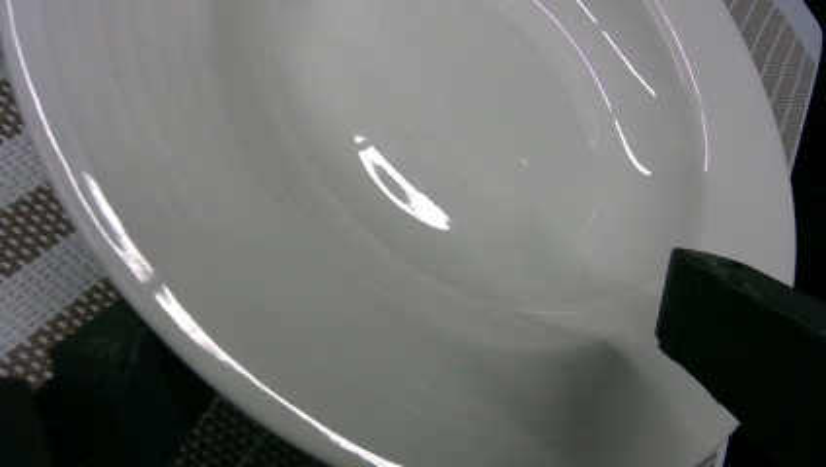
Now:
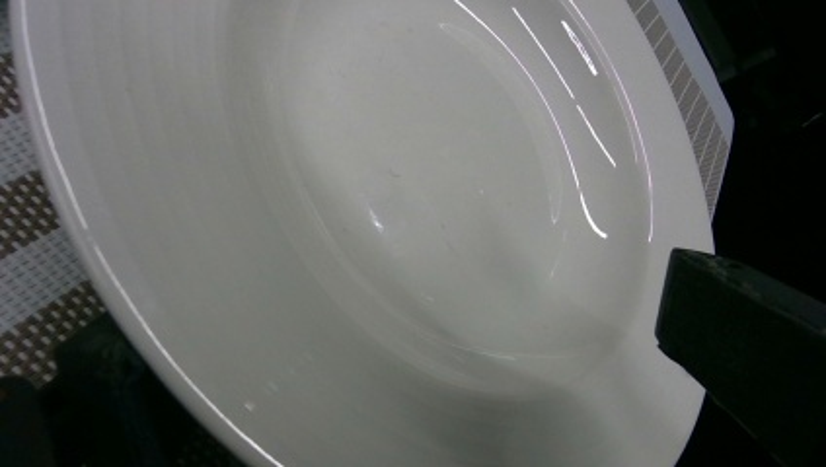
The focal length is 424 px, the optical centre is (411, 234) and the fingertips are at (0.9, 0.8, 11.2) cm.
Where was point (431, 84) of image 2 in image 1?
[439, 38]
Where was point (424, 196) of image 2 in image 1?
[440, 154]
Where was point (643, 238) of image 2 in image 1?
[697, 171]
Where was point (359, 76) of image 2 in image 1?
[360, 41]
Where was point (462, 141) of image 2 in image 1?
[478, 92]
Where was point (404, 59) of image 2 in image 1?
[408, 16]
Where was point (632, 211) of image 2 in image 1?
[680, 142]
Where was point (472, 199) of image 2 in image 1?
[494, 151]
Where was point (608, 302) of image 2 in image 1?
[656, 243]
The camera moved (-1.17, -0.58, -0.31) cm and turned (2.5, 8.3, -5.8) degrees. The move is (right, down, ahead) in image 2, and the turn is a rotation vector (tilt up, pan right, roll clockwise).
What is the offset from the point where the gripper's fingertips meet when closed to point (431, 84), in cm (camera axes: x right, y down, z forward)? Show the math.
In image 1: (439, 38)
Lens distortion: small
Corrected for the turn = (439, 38) rotated by (-2.5, -8.3, 5.8) degrees = (396, 61)
Parallax in x = 396 - 431 = -35 px
Pixels from centre = 396 - 411 = -15 px
Depth = (focal length · move right - pixels from centre · move ahead) / parallax = (424 · (-1.17) - (-15) · (-0.31)) / (-35) = (-496.08 - 4.65) / (-35) = -500.73 / (-35) = 14.3 cm
Right of the camera = (x - centre x) · depth / focal length = (431 - 411) · 14.3 / 424 = 0.7 cm
Down from the camera = (y - centre y) · depth / focal length = (84 - 234) · 14.3 / 424 = -5.1 cm
Offset = (right, down, depth) - fingertips = (0.7, -5.1, 14.3) - (0.9, 0.8, 11.2) = (-0.2, -5.9, 3.1) cm
Between the fingers? no
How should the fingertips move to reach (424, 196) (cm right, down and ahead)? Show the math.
In image 1: (440, 154)
Lens distortion: small
Corrected for the turn = (440, 154) rotated by (-2.5, -8.3, 5.8) degrees = (386, 173)
Parallax in x = 386 - 424 = -38 px
Pixels from centre = 386 - 411 = -25 px
Depth = (focal length · move right - pixels from centre · move ahead) / parallax = (424 · (-1.17) - (-25) · (-0.31)) / (-38) = (-496.08 - 7.75) / (-38) = -503.83 / (-38) = 13.3 cm
Right of the camera = (x - centre x) · depth / focal length = (424 - 411) · 13.3 / 424 = 0.4 cm
Down from the camera = (y - centre y) · depth / focal length = (196 - 234) · 13.3 / 424 = -1.2 cm
Offset = (right, down, depth) - fingertips = (0.4, -1.2, 13.3) - (0.9, 0.8, 11.2) = (-0.5, -2.0, 2.1) cm
Between the fingers? no
